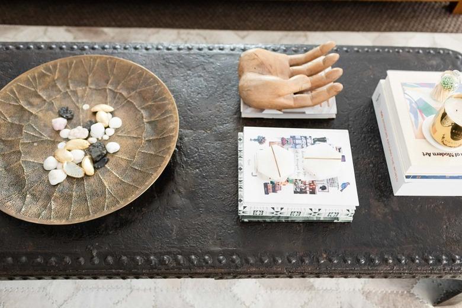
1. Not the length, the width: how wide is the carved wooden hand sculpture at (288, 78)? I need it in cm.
About 10.9 centimeters.
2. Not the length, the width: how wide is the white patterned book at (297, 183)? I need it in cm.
About 22.4 centimeters.
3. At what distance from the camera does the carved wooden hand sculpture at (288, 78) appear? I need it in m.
It's roughly 1.389 meters from the lens.
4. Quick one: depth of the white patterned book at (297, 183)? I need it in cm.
It's about 125.8 centimeters away.
